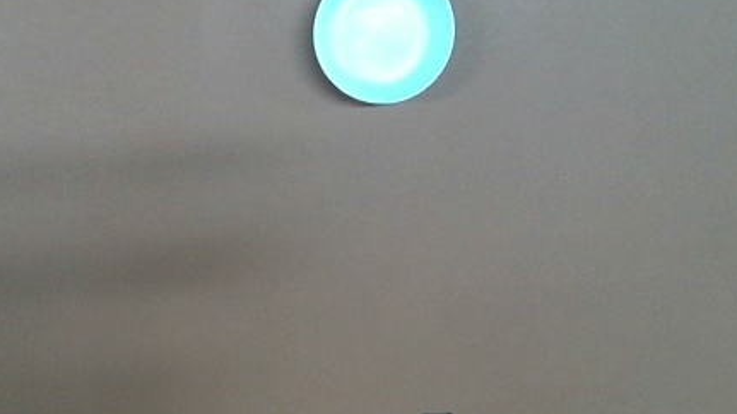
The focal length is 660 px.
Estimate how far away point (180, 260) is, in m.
0.667
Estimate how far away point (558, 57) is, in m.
0.608
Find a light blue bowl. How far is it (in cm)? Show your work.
Pixel: (382, 28)
Endpoints: (313, 32), (453, 32)
Size in pixels = 453 - 313 = 140 px
Actual size ~ 12.3 cm
Depth = focal length * actual size / size in pixels = 660 * 12.3 / 140 = 58.0 cm
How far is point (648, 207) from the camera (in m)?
0.633
